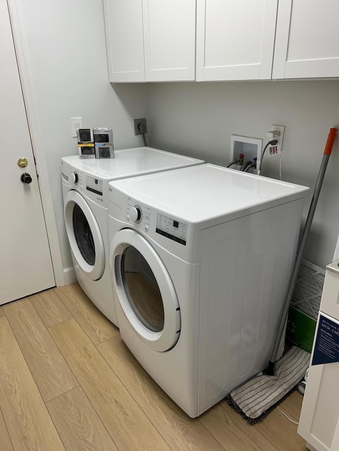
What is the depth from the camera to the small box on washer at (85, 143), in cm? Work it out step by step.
Opposite edges: (84, 128), (87, 158)
Physical span across the line of sight ≈ 17.9 cm
Apparent span = √((87 − 84)² + (158 − 128)²) = 30 px
Focal length ≈ 330 px
Depth = focal length × physical span ÷ apparent span = 330 × 17.9 ÷ 30 = 196.9 cm
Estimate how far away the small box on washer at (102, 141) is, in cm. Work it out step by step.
Opposite edges: (102, 128), (104, 158)
Physical span across the line of sight ≈ 18.5 cm
Apparent span = √((104 − 102)² + (158 − 128)²) = 30 px
Depth = focal length × physical span ÷ apparent span = 330 × 18.5 ÷ 30 = 203.5 cm
